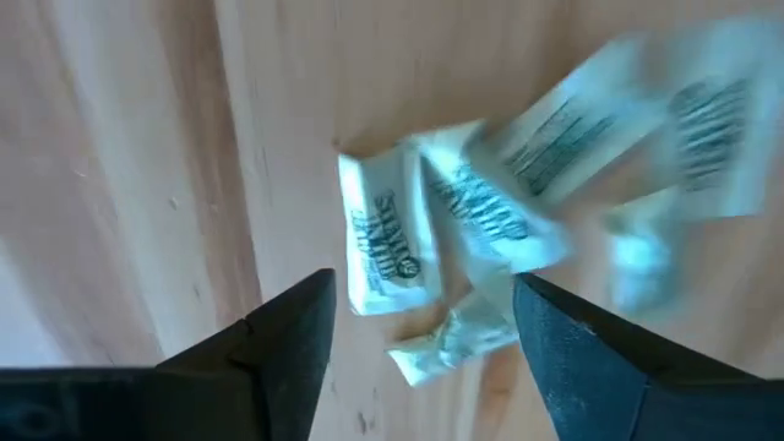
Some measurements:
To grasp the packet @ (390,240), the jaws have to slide left.
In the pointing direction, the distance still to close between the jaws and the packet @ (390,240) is 27 millimeters.
